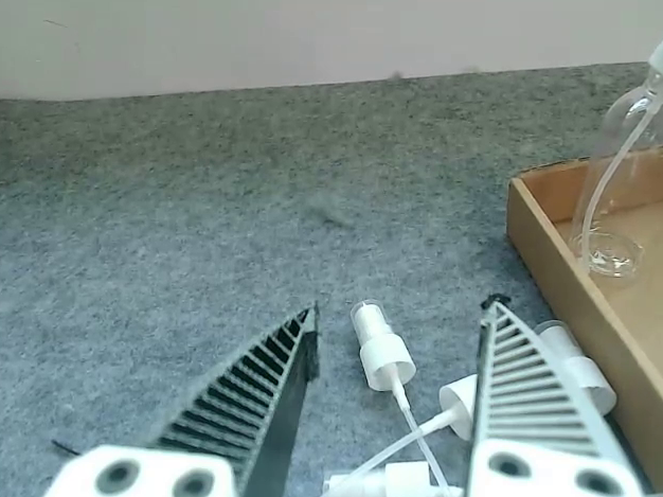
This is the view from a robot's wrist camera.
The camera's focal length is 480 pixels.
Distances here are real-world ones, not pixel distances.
Query: I'd like to know the distance between the spot at <60, 365> and the spot at <537, 151>. Roughly is fine. Reply in plain English.
Result: I'd say 327mm.
Query: Where along the depth axis is the spot at <530, 233>, counting from the camera? Roughly is fine. Reply in plain English.
Result: The depth is 245mm.
Query: how far away is the spot at <60, 365> from the camera in this shot
Roughly is fine. Reply in plain English.
Result: 262mm or so.
Query: Depth estimate for the spot at <645, 289>, please. Roughly is fine. Reply in plain English.
Result: Roughly 242mm.
Query: In this picture, how far from the camera is the spot at <39, 475>? Roughly is fine. Reply in plain English.
Result: Approximately 220mm.
Query: Work out which of the spot at <252, 291> and the spot at <537, 151> is closer to the camera. Reply in plain English.
Result: Should be the spot at <252, 291>.
Query: What depth would a depth sensor at the camera report for the spot at <178, 147>? Roughly is fine. Reply in plain English.
Result: Roughly 403mm.
